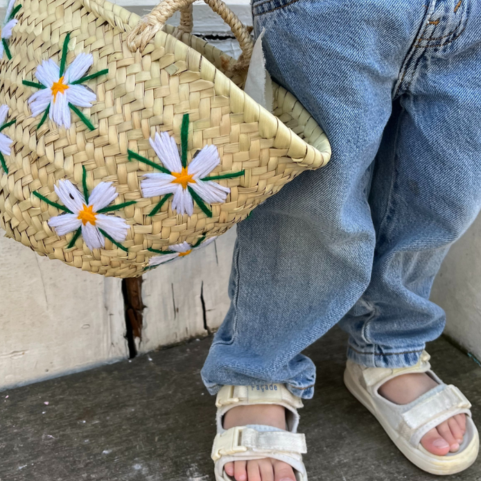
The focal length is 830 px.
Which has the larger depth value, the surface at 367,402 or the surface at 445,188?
the surface at 367,402
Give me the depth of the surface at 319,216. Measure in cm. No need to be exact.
69 cm
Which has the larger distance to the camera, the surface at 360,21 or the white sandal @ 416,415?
the white sandal @ 416,415
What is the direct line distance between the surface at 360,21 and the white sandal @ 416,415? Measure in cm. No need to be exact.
39 cm
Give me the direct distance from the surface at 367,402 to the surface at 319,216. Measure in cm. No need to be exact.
25 cm
